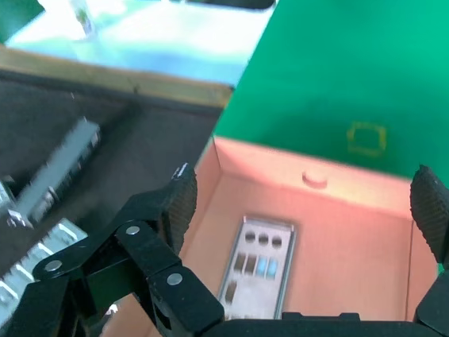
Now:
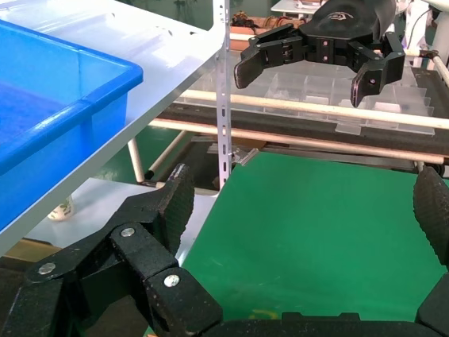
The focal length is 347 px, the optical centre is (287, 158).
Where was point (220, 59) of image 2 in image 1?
out of view
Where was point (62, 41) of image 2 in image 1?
out of view
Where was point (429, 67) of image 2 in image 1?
out of view
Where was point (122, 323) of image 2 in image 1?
[180, 142]
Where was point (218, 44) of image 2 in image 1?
out of view
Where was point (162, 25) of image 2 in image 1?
out of view
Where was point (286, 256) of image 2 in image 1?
[387, 60]
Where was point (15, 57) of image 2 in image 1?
out of view
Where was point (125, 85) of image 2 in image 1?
out of view
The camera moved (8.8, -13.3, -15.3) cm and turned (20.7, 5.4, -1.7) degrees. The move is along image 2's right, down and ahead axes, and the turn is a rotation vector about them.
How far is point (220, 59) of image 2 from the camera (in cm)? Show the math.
In image 1: out of view, so can't triangulate
Estimated depth ≈ 70.1 cm
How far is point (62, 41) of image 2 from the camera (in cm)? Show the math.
In image 1: out of view, so can't triangulate
Estimated depth ≈ 39.0 cm
